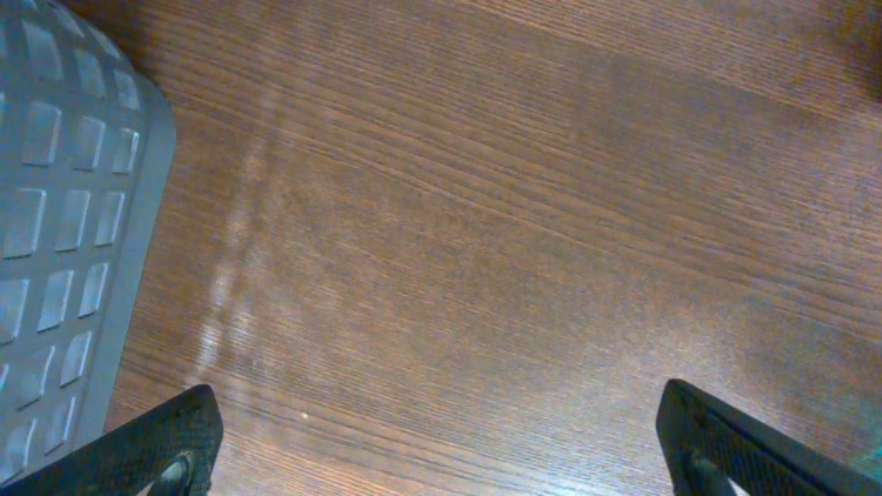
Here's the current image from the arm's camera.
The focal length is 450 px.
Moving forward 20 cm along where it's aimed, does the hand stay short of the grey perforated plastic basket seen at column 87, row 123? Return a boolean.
false

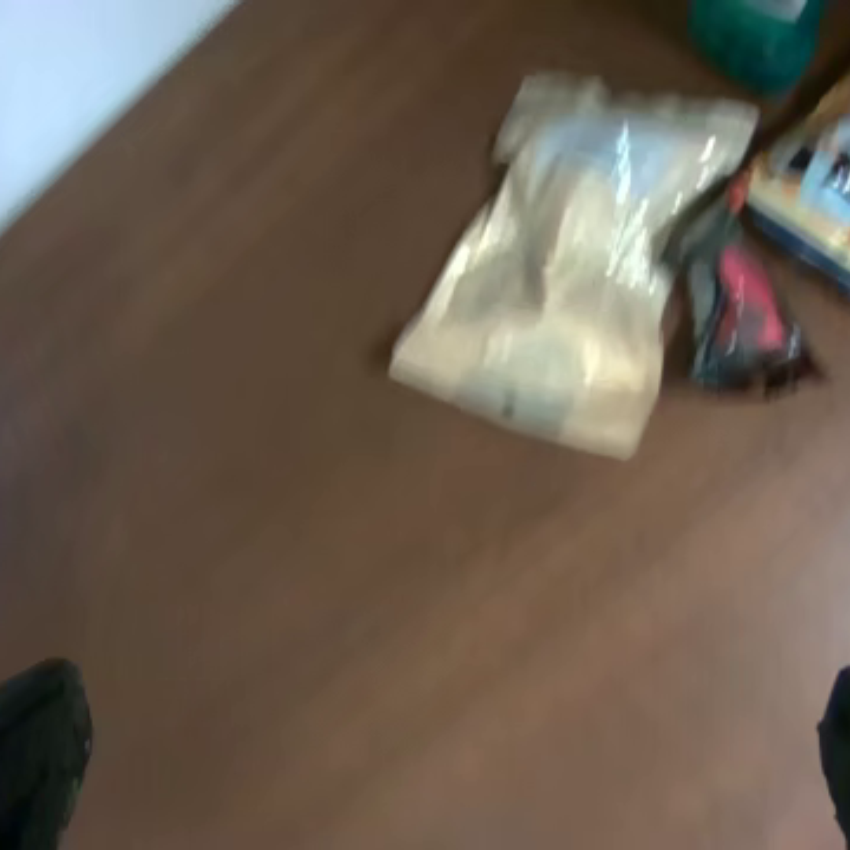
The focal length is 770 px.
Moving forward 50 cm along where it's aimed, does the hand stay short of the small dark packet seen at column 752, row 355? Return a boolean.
false

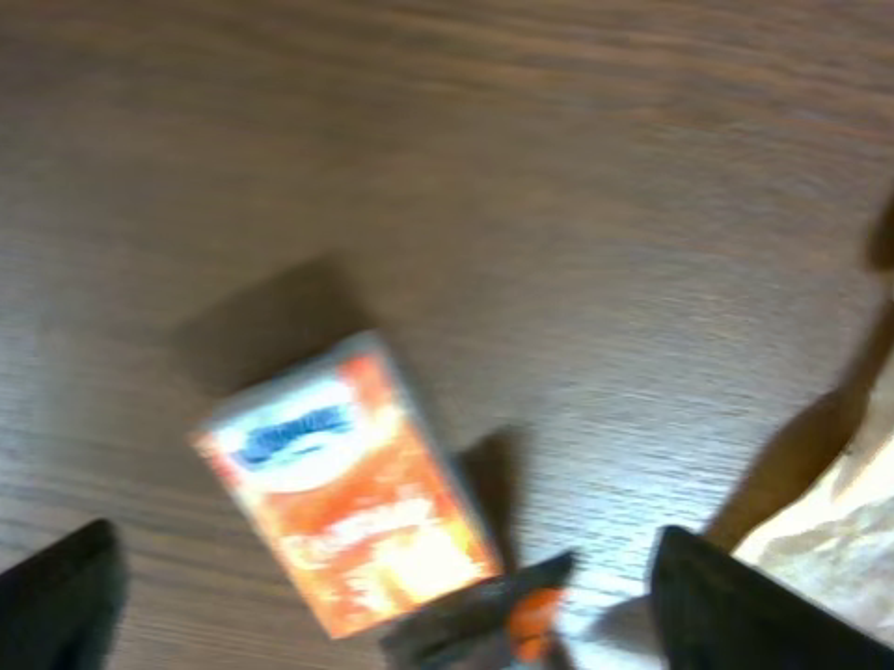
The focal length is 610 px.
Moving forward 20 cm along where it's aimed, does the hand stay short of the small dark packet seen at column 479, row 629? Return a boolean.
false

